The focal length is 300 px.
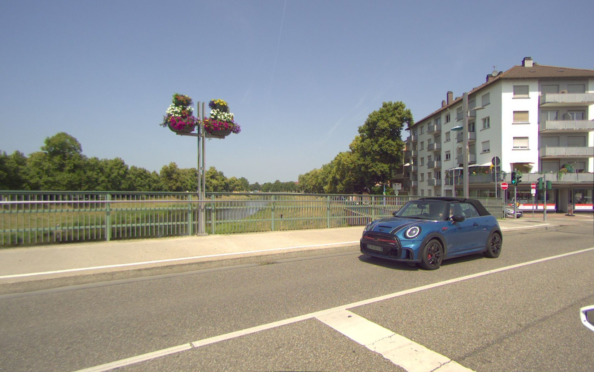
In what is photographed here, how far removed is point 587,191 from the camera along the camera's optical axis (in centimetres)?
3482

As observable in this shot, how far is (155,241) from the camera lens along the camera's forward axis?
805 centimetres

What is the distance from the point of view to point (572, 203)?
3469 cm

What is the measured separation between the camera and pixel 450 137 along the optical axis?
151 feet

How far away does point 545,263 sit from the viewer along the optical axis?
6.63 m

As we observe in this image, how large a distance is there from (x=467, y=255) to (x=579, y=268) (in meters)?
2.04

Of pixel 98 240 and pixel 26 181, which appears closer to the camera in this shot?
pixel 98 240

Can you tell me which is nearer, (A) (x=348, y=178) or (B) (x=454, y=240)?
(B) (x=454, y=240)

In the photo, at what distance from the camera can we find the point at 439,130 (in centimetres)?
4970

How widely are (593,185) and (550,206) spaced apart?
5162 millimetres

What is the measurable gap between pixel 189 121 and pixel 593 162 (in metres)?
45.0

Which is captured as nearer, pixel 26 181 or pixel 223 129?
pixel 223 129

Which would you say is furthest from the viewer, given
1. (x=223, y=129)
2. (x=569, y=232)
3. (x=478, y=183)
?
(x=478, y=183)

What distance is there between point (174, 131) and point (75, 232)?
11.7 ft

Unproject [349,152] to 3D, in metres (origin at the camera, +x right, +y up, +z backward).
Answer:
(10.25, 7.02, -61.80)

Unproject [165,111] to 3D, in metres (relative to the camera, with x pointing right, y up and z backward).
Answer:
(-3.95, 2.18, -8.98)

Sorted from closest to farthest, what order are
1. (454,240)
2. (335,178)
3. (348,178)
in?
(454,240) → (348,178) → (335,178)

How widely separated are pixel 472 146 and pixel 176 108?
138 feet

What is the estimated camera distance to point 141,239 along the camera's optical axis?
8140 millimetres

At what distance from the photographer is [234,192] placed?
10.1 meters

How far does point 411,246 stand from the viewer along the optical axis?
6.49 m

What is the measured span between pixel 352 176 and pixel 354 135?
361 inches

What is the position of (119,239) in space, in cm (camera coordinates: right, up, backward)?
(-479, -132, -812)
